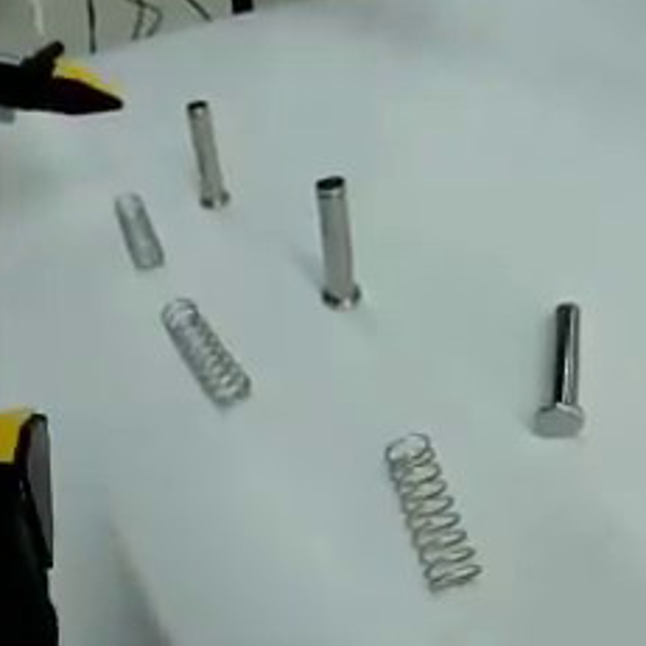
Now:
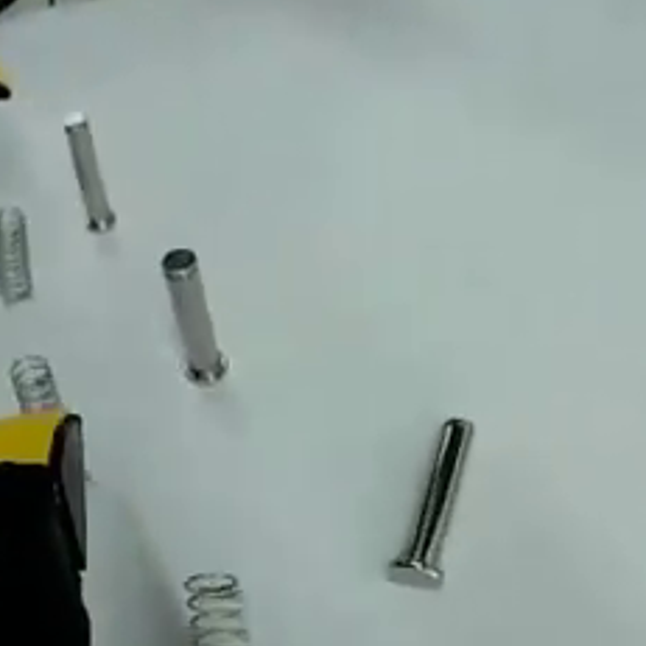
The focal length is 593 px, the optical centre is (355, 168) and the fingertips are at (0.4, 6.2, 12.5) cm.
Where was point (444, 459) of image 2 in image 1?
[561, 332]
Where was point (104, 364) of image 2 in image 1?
[248, 304]
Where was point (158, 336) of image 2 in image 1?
[293, 276]
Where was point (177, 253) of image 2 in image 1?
[329, 179]
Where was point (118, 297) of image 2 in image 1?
[247, 253]
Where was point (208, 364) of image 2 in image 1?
[345, 293]
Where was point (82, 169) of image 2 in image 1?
[200, 148]
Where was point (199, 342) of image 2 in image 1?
[339, 272]
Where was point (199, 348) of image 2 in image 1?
[339, 278]
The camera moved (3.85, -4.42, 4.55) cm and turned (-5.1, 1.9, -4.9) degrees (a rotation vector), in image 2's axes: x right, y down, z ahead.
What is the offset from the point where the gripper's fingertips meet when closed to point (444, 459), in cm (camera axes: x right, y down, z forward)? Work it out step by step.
Match in image 1: (561, 332)
Lens distortion: too large to triangulate
Estimated depth ≈ 17.4 cm
Right of the camera ≈ 2.9 cm
Down from the camera ≈ 9.4 cm
From the fingertips = (right, down, depth) − fingertips = (2.9, 9.4, 17.4) − (0.4, 6.2, 12.5) = (2.5, 3.2, 4.9) cm
Is that point where the fingertips would close? no
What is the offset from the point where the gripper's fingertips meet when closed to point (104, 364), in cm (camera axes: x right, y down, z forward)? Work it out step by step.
Match in image 1: (248, 304)
Lens distortion: too large to triangulate
Estimated depth ≈ 20.6 cm
Right of the camera ≈ -9.7 cm
Down from the camera ≈ 7.6 cm
From the fingertips = (right, down, depth) − fingertips = (-9.7, 7.6, 20.6) − (0.4, 6.2, 12.5) = (-10.1, 1.4, 8.1) cm
Is that point where the fingertips would close? no
